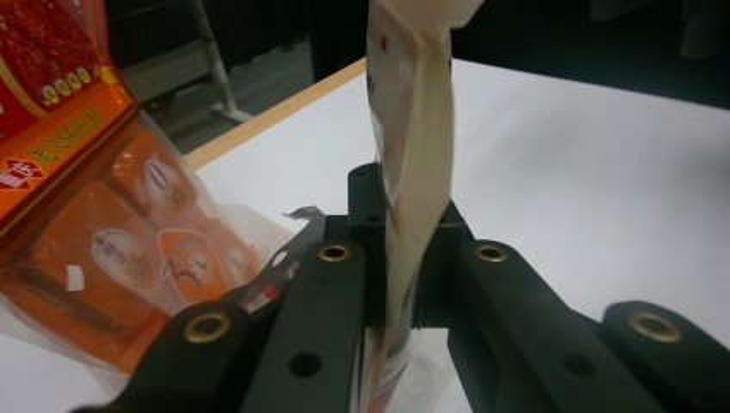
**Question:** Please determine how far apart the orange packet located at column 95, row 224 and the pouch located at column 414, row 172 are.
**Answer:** 6.4 inches

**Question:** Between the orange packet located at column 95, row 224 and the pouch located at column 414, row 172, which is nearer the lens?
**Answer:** The pouch

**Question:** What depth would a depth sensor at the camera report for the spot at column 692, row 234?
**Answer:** 12.9 inches

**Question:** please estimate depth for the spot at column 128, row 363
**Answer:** 6.4 inches

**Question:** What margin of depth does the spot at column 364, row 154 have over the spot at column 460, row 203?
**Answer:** 3.0 inches

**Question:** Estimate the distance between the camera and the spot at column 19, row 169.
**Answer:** 5.8 inches

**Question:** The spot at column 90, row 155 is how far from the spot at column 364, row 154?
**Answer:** 11.9 inches

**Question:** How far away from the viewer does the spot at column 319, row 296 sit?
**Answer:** 2.6 inches

